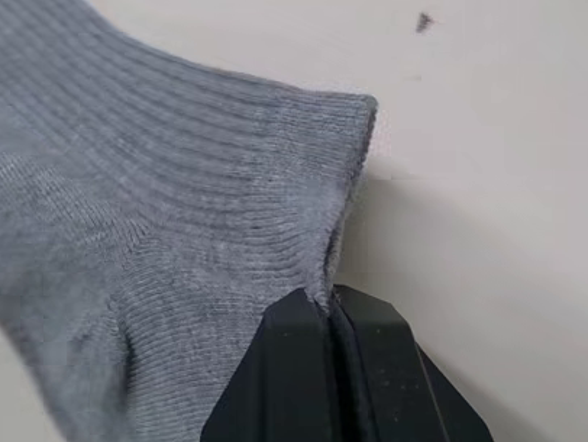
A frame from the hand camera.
the spot at pixel (200, 155) or the spot at pixel (275, 347) nearer camera: spot at pixel (275, 347)
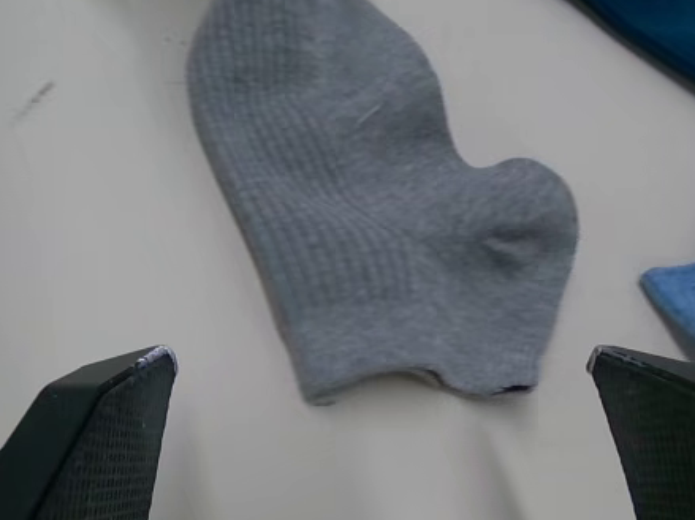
the spot at pixel (375, 414) or the spot at pixel (638, 263) nearer camera: spot at pixel (375, 414)
